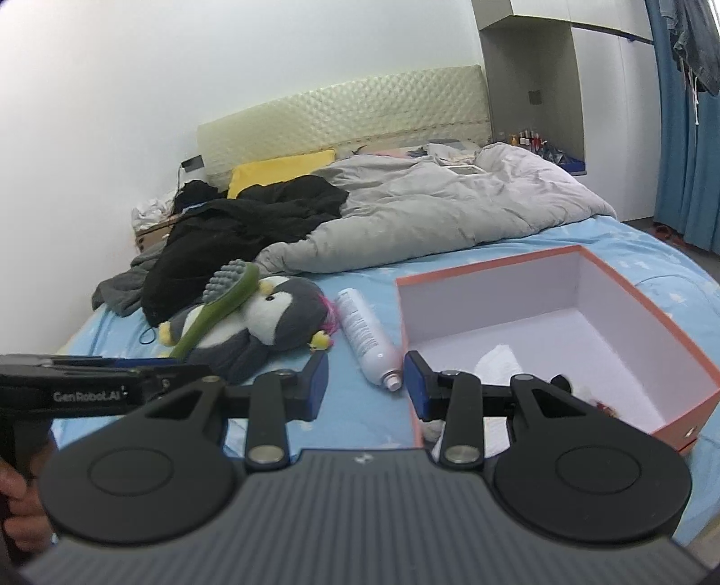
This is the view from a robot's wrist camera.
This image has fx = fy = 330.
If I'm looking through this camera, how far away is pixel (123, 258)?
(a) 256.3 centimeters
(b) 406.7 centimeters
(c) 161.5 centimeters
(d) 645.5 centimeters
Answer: (c)
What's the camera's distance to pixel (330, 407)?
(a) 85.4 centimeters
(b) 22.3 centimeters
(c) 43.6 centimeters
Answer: (c)
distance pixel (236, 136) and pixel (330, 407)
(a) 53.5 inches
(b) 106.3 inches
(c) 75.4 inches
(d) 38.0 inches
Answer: (c)
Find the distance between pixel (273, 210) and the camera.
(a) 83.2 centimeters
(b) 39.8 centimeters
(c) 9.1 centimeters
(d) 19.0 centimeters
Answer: (a)
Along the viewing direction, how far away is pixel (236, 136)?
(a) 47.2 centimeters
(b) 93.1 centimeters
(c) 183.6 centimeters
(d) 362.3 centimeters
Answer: (c)
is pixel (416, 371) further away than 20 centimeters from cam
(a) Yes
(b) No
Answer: (b)
